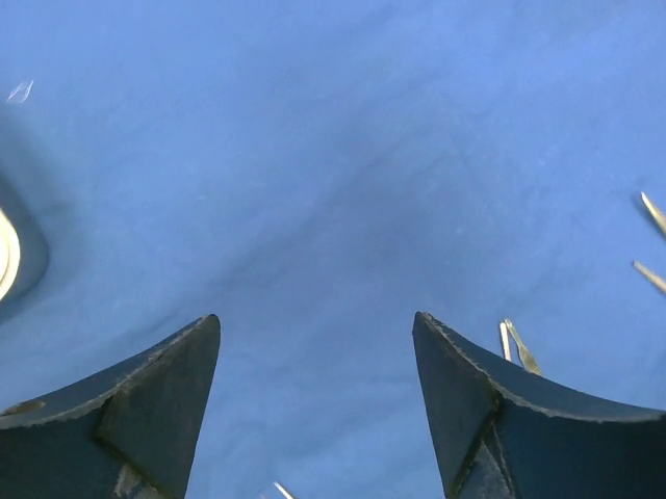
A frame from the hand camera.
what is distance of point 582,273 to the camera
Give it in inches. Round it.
12 in.
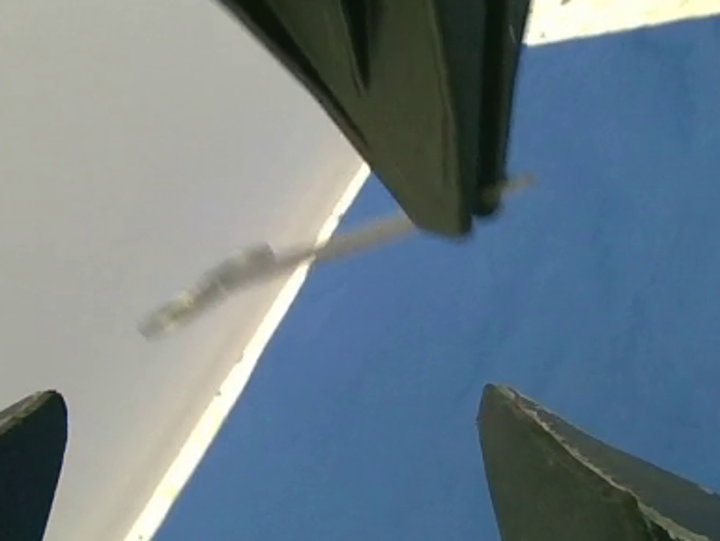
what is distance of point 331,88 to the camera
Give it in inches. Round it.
6 in.
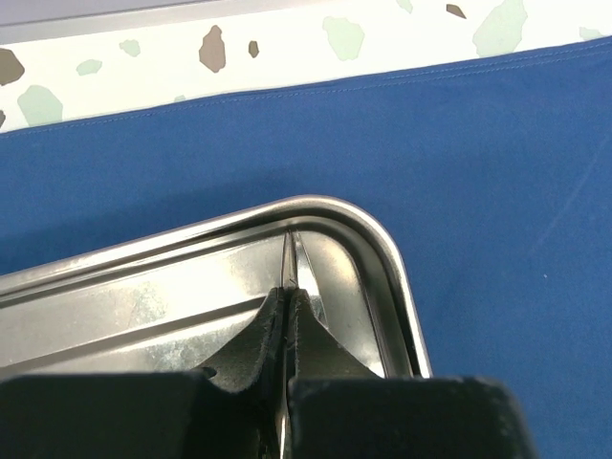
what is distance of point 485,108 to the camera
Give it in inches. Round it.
6 in.
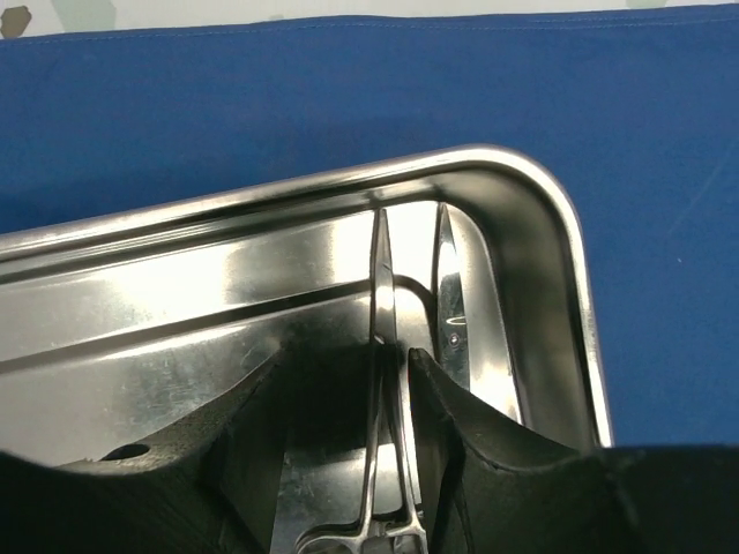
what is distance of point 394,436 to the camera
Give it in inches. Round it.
6 in.
